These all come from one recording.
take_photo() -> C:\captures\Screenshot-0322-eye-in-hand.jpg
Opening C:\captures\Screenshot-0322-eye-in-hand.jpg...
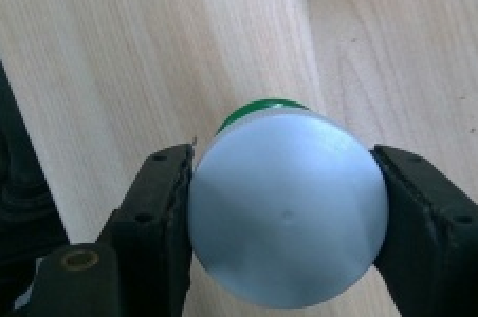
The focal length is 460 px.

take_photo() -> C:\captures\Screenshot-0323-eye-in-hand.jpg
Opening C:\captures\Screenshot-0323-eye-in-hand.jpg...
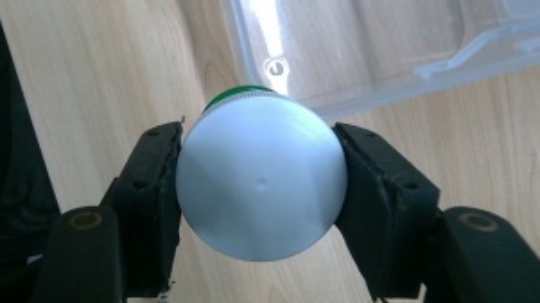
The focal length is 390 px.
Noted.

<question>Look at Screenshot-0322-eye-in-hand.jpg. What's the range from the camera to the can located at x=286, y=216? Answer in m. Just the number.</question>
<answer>0.085</answer>
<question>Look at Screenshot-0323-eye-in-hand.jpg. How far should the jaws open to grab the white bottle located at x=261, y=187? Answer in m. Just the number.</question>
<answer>0.038</answer>
